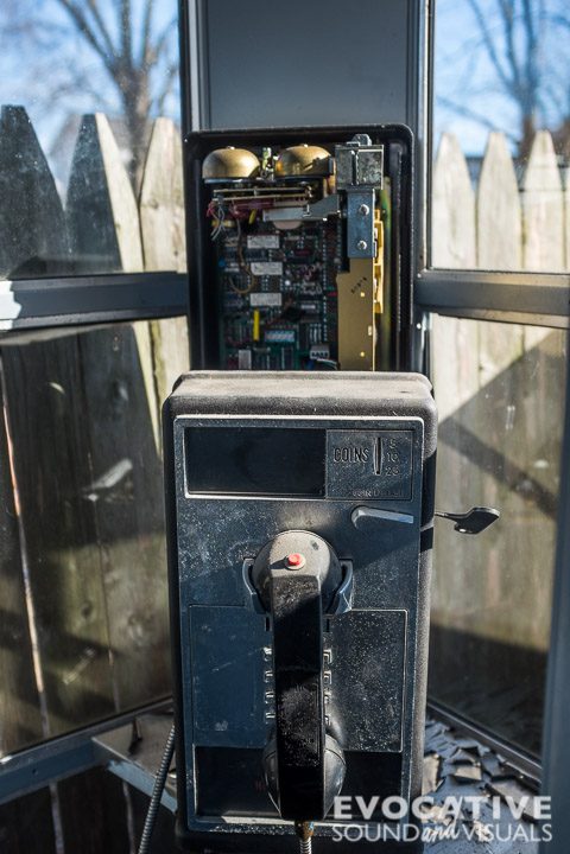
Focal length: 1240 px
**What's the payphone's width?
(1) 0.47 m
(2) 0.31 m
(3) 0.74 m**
2

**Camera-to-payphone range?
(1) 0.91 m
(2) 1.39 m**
2

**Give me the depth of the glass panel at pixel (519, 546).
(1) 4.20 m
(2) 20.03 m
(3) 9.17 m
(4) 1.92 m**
4

